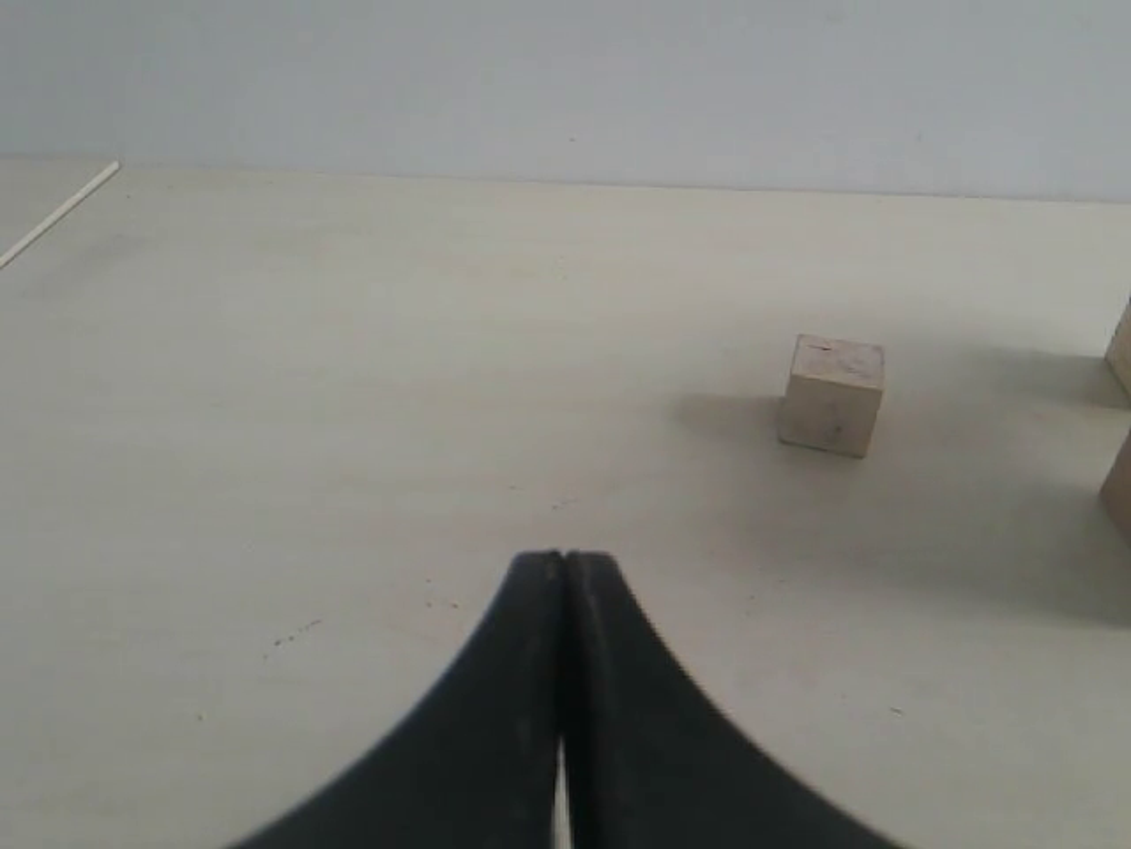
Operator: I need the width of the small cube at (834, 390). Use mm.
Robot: The small cube at (834, 390): about 40 millimetres.
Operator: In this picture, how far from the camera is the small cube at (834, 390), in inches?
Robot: 15.5 inches.
